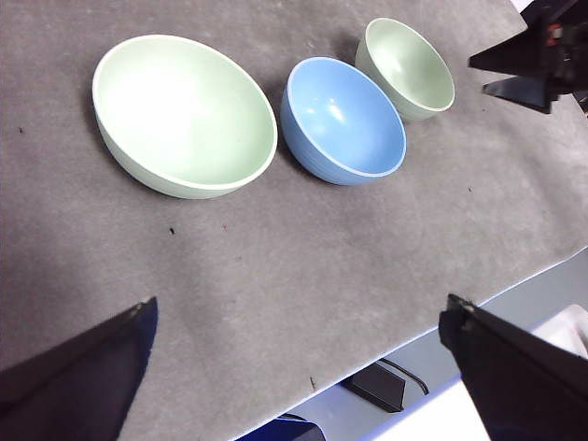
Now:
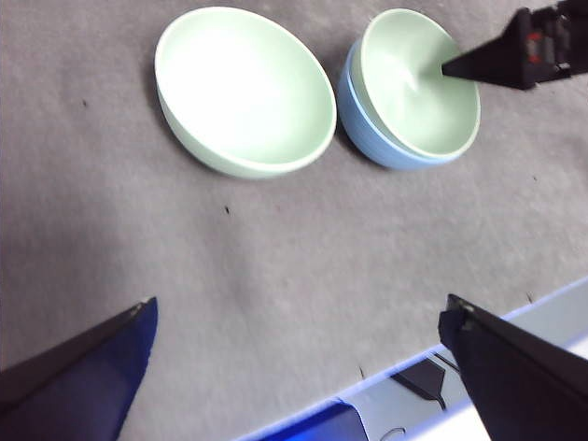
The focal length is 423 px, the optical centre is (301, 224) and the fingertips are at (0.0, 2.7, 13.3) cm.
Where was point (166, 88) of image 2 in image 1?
[104, 113]
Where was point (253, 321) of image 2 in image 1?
[201, 340]
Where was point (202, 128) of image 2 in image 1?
[143, 151]
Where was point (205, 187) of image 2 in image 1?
[148, 209]
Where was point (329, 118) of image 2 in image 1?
[271, 138]
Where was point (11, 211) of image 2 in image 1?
out of view
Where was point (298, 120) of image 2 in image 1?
[239, 141]
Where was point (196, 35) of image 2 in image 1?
[135, 62]
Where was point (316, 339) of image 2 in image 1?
[266, 353]
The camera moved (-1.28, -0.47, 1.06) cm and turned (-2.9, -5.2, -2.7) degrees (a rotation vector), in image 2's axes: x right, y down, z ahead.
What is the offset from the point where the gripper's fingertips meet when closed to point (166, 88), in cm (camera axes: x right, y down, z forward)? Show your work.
Match in image 1: (104, 113)
Lens distortion: small, but the shift is too small to rely on once the turn is undone
Estimated depth ≈ 28.0 cm
Right of the camera = (x - centre x) × depth / focal length = (166 - 301) × 28.0 / 423 = -8.9 cm
Down from the camera = (y - centre y) × depth / focal length = (88 - 224) × 28.0 / 423 = -9.0 cm
From the fingertips = (right, down, depth) - fingertips = (-8.9, -9.0, 28.0) - (0.0, 2.7, 13.3) = (-8.9, -11.7, 14.7) cm
If I closed now, would that point be between the fingertips? no
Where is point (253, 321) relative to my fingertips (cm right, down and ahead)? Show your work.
Match in image 1: (201, 340)
Lens distortion: small
Without the rotation = (201, 340) rotated by (2.9, 5.2, 2.7) degrees = (237, 312)
Shift in x = 237 - 253 = -16 px
Pixels from centre = 237 - 301 = -64 px
Depth = (focal length × move right - pixels from centre × move ahead) / shift = (423 × (-1.28) - (-64) × 1.06) / (-16) = (-541.44 - (-67.84)) / (-16) = -473.6 / (-16) = 29.6 cm
Right of the camera = (x - centre x) × depth / focal length = (253 - 301) × 29.6 / 423 = -3.4 cm
Down from the camera = (y - centre y) × depth / focal length = (321 - 224) × 29.6 / 423 = 6.8 cm
From the fingertips = (right, down, depth) - fingertips = (-3.4, 6.8, 29.6) - (0.0, 2.7, 13.3) = (-3.4, 4.1, 16.3) cm
If I closed now, would that point be between the fingertips? no
